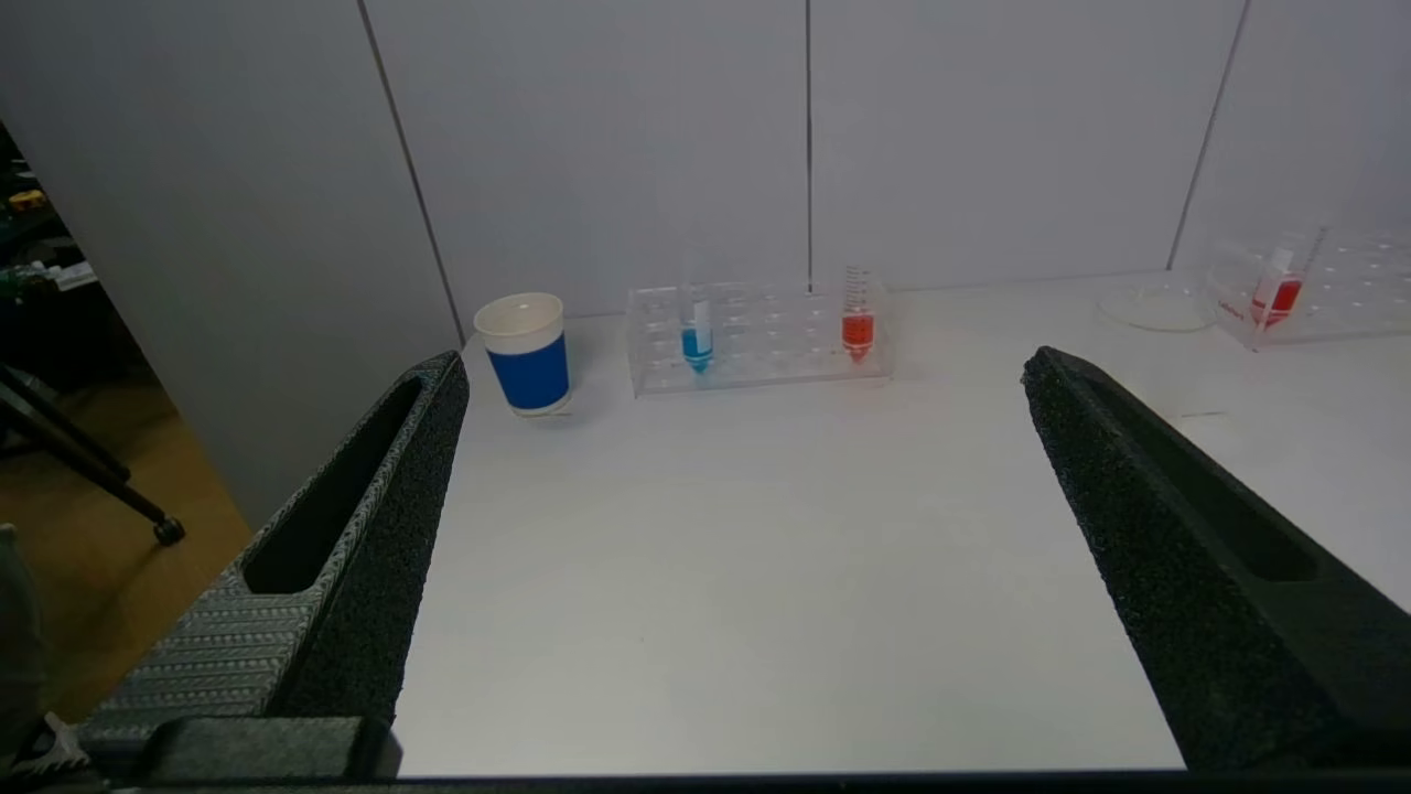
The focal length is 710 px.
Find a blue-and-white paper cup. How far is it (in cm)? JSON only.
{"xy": [527, 352], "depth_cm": 60.1}
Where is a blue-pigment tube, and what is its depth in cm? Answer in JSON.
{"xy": [698, 339], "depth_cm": 64.0}
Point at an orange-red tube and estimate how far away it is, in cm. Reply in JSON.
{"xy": [857, 321], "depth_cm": 65.5}
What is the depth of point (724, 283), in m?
0.79
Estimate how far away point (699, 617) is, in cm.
44.5
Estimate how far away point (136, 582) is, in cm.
161.6
